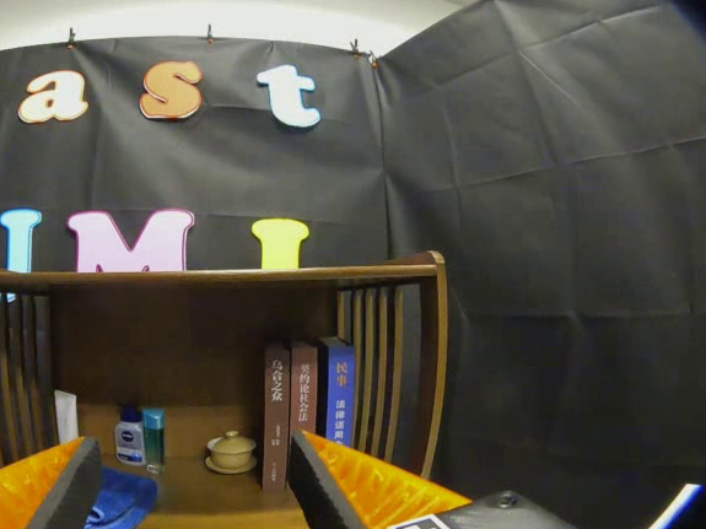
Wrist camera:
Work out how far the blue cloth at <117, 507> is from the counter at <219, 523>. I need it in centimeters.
The blue cloth at <117, 507> and the counter at <219, 523> are 14.0 centimetres apart.
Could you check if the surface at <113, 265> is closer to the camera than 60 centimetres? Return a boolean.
False
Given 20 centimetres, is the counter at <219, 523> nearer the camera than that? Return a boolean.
False
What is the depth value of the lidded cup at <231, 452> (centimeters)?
Judging by eye, the lidded cup at <231, 452> is 56.1 centimetres from the camera.
